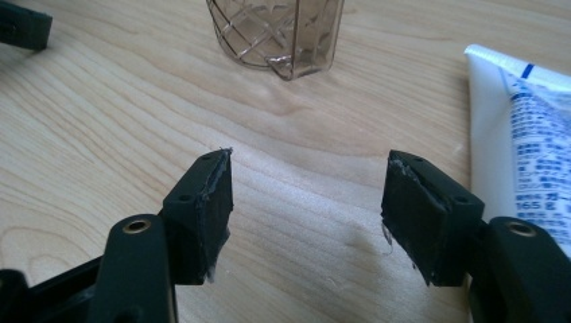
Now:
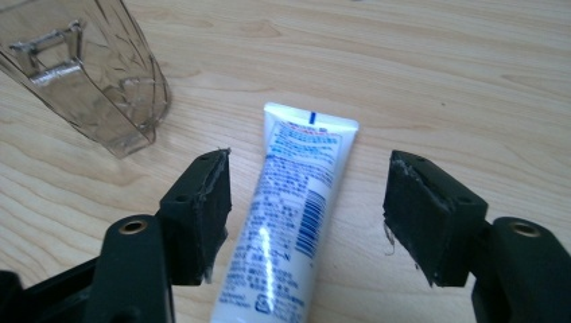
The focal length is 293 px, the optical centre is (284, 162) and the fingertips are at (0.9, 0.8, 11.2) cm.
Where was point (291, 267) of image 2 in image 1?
out of view
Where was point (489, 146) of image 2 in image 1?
out of view
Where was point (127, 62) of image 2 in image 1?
out of view
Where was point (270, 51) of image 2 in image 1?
[438, 2]
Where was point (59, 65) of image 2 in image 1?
out of view
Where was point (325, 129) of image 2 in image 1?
[544, 87]
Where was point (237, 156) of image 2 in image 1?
[423, 105]
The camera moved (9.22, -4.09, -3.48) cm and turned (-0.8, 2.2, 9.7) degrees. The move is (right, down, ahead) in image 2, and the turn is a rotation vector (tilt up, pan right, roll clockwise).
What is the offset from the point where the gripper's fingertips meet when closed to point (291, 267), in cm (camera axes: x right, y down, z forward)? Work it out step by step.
Match in image 1: out of view, so can't triangulate
Depth ≈ 12.1 cm
Right of the camera = (x - centre x) × depth / focal length = (291 - 284) × 12.1 / 293 = 0.3 cm
Down from the camera = (y - centre y) × depth / focal length = (267 - 162) × 12.1 / 293 = 4.3 cm
From the fingertips = (right, down, depth) - fingertips = (0.3, 4.3, 12.1) - (0.9, 0.8, 11.2) = (-0.6, 3.5, 0.9) cm
Is that point where the fingertips would close? no
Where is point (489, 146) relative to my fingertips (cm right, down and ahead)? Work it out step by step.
Match in image 1: out of view, so can't triangulate
Depth ≈ 18.1 cm
Right of the camera = (x - centre x) × depth / focal length = (489 - 284) × 18.1 / 293 = 12.7 cm
Down from the camera = (y - centre y) × depth / focal length = (146 - 162) × 18.1 / 293 = -1.0 cm
From the fingertips = (right, down, depth) - fingertips = (12.7, -1.0, 18.1) - (0.9, 0.8, 11.2) = (11.8, -1.8, 6.9) cm
Is that point where the fingertips would close? no
